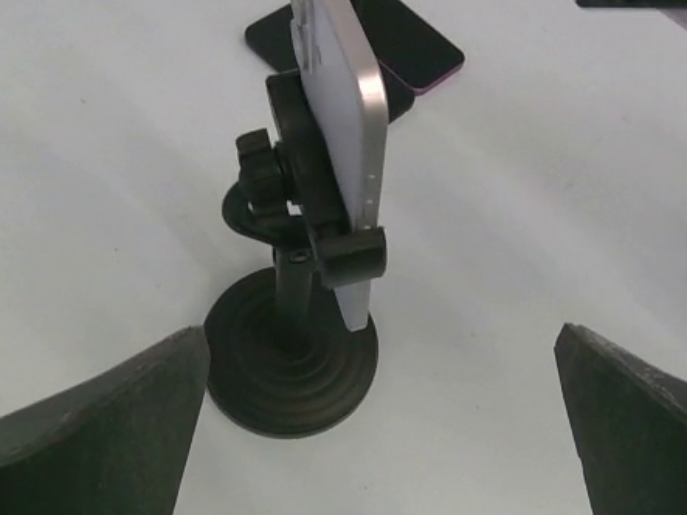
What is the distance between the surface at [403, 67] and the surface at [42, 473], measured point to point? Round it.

The distance is about 48 centimetres.

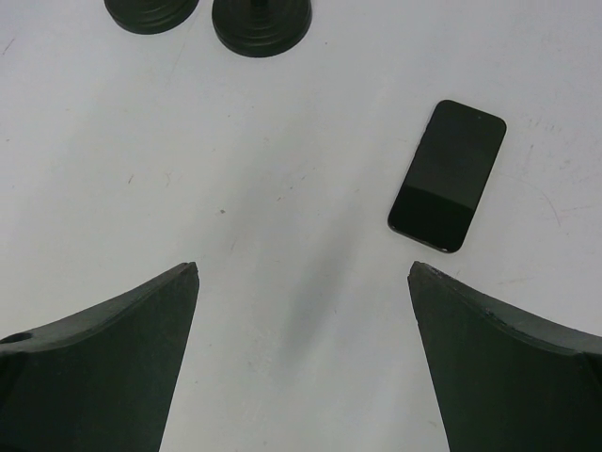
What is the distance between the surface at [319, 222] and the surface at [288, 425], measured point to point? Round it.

The distance is about 18 centimetres.

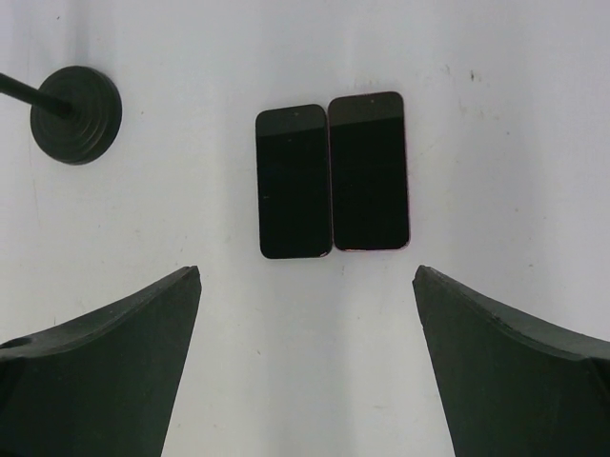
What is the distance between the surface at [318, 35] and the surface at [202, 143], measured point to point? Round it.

The distance is about 16 centimetres.

